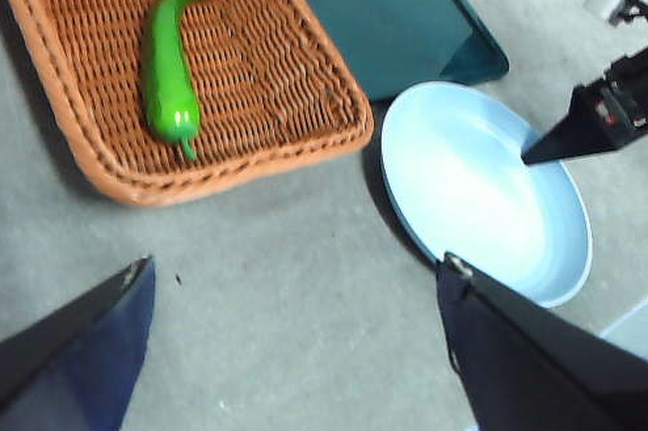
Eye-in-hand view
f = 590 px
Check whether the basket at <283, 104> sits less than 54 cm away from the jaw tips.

Yes

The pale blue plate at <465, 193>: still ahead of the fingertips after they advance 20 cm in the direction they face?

Yes

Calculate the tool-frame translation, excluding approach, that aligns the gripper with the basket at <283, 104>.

Left 1.0 cm, down 4.3 cm

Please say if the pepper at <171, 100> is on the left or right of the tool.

Left

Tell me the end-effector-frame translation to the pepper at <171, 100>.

Left 7.5 cm, down 2.2 cm, forward 22.7 cm

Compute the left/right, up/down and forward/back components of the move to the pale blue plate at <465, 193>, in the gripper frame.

Right 13.6 cm, down 12.8 cm, forward 32.9 cm

